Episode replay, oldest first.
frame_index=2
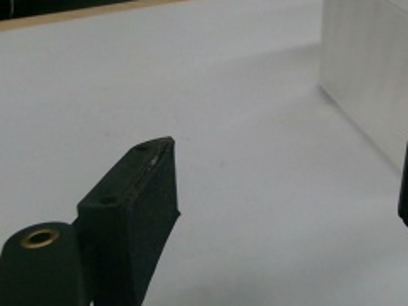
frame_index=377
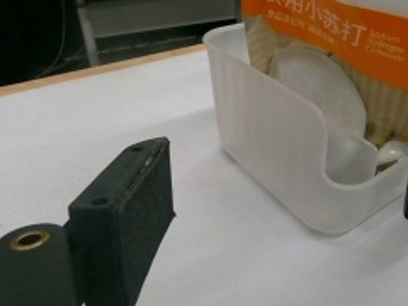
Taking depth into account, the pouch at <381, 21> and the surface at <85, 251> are 168 millimeters apart.
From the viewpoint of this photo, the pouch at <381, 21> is 170 millimeters away.
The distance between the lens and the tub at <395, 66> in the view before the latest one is 179 millimeters.
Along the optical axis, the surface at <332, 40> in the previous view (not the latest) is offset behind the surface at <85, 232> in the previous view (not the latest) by 154 millimeters.
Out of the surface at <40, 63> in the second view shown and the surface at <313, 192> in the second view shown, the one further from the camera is the surface at <40, 63> in the second view shown.
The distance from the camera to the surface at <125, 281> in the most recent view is 75 millimeters.
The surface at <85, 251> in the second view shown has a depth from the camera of 72 millimeters.
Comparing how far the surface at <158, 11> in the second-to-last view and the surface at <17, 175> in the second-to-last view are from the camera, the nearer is the surface at <17, 175> in the second-to-last view.
